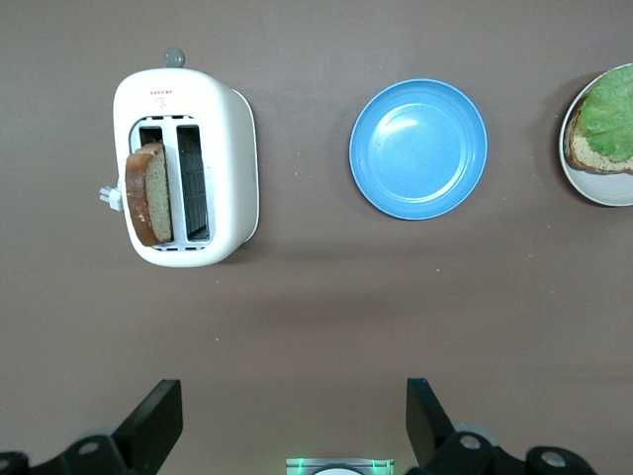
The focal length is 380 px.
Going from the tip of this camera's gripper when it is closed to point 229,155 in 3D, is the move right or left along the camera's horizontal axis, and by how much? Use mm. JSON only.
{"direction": "left", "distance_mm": 89}

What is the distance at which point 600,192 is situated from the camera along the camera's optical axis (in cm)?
56.8

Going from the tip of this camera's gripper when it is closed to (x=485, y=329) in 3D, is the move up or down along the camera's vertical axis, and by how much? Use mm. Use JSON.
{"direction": "down", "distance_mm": 81}

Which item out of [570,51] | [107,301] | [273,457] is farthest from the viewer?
[273,457]

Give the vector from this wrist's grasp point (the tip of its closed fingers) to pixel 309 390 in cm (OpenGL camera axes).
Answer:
(-0.8, -19.2, -49.3)

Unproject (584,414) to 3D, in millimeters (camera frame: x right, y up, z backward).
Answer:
(459, -299, -660)

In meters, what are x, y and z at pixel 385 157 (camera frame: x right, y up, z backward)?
(0.097, 0.124, -0.564)

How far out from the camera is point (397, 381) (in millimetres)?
651

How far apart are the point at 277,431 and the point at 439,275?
394 mm

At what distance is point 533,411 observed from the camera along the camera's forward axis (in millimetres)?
660

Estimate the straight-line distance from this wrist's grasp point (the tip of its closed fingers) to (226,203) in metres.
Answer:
0.30

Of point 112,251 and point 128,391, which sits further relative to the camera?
point 128,391

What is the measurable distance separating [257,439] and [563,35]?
0.80 metres

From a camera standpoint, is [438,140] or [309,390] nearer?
[438,140]

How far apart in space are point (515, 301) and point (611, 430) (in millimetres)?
307

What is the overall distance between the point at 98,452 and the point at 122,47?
59.8 cm

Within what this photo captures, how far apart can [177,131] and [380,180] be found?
0.955 ft

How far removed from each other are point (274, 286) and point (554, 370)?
49.3 centimetres

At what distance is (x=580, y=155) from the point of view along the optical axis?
551 mm

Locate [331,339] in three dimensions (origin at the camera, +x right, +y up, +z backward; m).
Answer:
(0.020, -0.162, -0.636)

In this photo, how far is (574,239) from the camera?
1.954 ft

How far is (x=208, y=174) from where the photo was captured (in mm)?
422

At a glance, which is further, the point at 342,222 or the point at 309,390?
the point at 309,390

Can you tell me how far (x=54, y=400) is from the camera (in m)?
0.67

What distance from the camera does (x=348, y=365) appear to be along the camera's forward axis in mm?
646

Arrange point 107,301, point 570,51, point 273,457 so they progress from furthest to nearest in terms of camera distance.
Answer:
point 273,457 → point 107,301 → point 570,51

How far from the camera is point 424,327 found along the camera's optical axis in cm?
63.0
